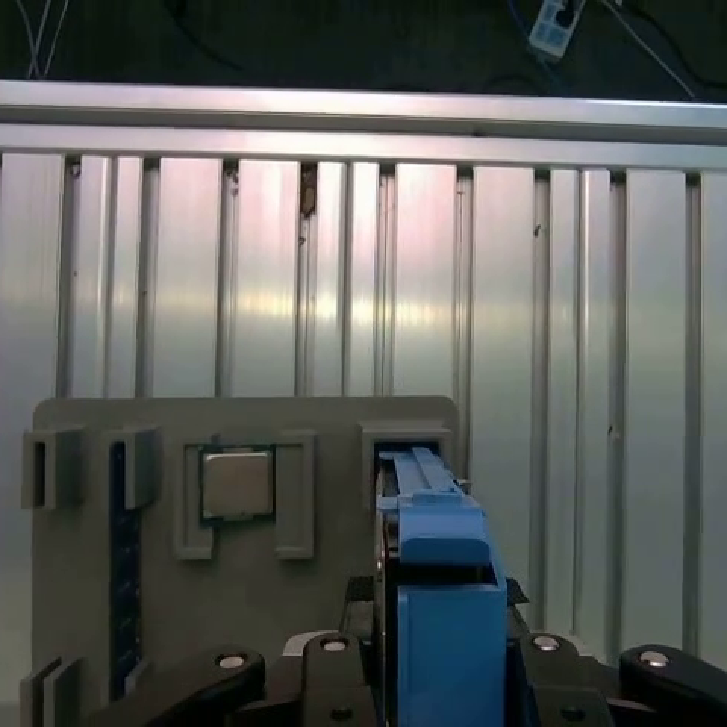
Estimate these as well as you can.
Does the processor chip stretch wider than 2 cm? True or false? True
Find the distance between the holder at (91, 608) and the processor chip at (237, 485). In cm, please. 9.4
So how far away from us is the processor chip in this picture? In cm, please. 28.2
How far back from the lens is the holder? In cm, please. 28.7
